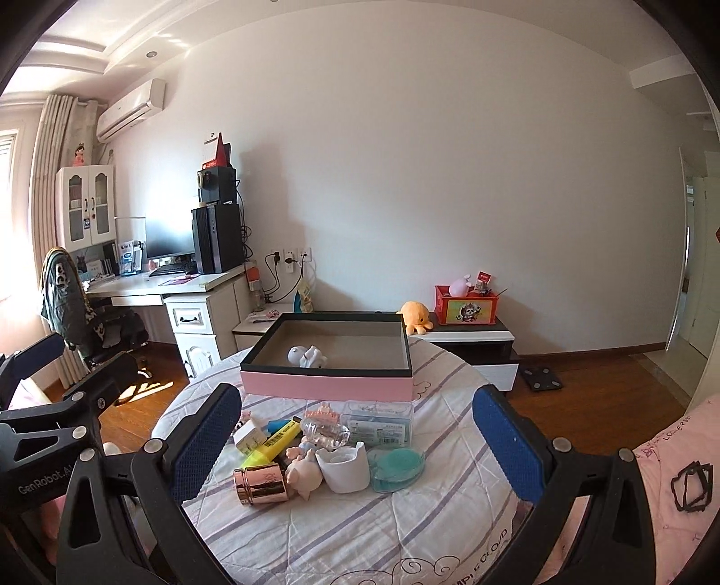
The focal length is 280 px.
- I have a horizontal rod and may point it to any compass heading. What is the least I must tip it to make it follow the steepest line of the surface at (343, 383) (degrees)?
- 86°
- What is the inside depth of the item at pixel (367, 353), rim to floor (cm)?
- 4.9 centimeters
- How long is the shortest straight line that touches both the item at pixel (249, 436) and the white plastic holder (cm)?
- 7.6 centimeters
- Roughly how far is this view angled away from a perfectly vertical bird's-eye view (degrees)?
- 73°
